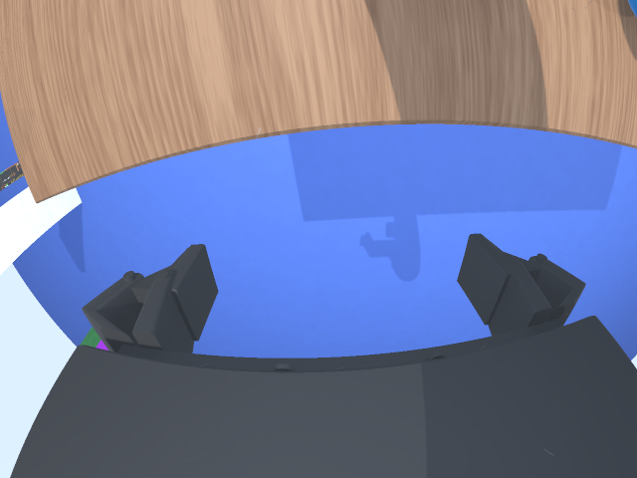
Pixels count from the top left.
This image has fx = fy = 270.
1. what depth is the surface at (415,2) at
Estimated at 6.2 centimetres.
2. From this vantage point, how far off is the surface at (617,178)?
Approximately 75.9 centimetres.
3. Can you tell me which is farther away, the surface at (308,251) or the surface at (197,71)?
The more distant is the surface at (308,251).
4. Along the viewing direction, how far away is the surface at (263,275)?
Around 133.9 centimetres.
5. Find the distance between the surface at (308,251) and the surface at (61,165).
Approximately 112.2 centimetres.
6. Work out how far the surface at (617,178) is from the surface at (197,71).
Roughly 176.1 centimetres.
